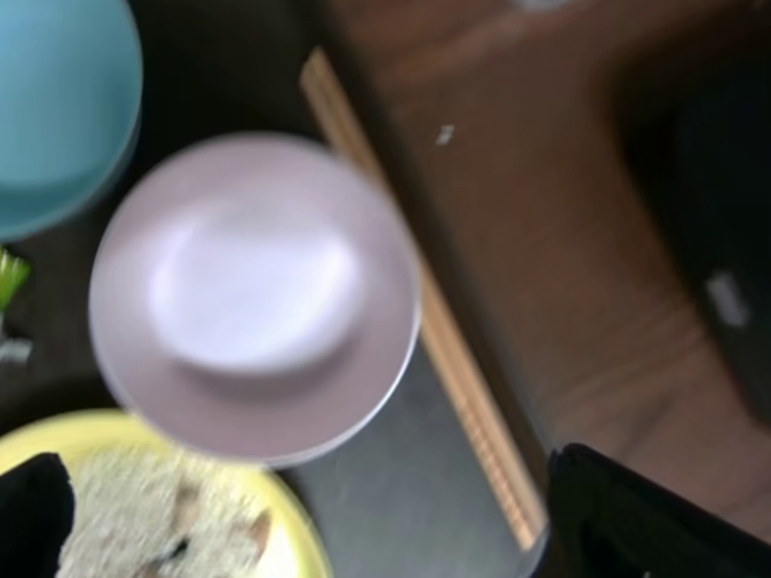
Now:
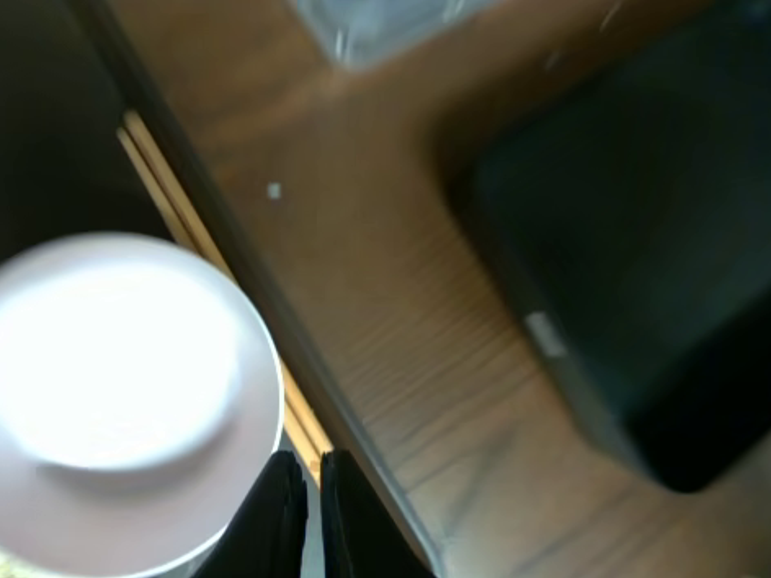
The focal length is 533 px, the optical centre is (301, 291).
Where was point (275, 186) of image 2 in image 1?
[447, 130]
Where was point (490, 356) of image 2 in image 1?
[656, 319]
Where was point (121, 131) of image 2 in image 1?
[305, 70]
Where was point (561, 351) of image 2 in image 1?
[743, 318]
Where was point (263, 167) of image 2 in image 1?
[438, 109]
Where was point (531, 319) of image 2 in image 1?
[713, 282]
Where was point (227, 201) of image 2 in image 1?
[401, 142]
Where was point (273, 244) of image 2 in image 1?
[443, 188]
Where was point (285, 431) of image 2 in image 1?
[442, 374]
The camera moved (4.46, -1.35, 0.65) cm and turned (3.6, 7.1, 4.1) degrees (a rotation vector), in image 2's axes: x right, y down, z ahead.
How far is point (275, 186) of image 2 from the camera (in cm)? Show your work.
Same point in image 1: (447, 130)
Lens distortion: small
With the camera's turn undone = (447, 130) rotated by (-3.6, -7.1, -4.1) degrees = (366, 162)
Shift in x = 366 − 275 = 91 px
Pixels from centre = 366 − 301 = 65 px
Depth = (focal length × move right − pixels from centre × move ahead) / shift = (533 × 4.46 − 65 × 0.65) / 91 = (2377.18 − 42.25) / 91 = 2334.93 / 91 = 25.7 cm
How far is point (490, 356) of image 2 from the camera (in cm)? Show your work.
Same point in image 1: (656, 319)
Lens distortion: small
With the camera's turn undone = (656, 319) rotated by (-3.6, -7.1, -4.1) degrees = (571, 328)
Shift in x = 571 − 490 = 81 px
Pixels from centre = 571 − 301 = 270 px
Depth = (focal length × move right − pixels from centre × move ahead) / shift = (533 × 4.46 − 270 × 0.65) / 81 = (2377.18 − 175.5) / 81 = 2201.68 / 81 = 27.2 cm
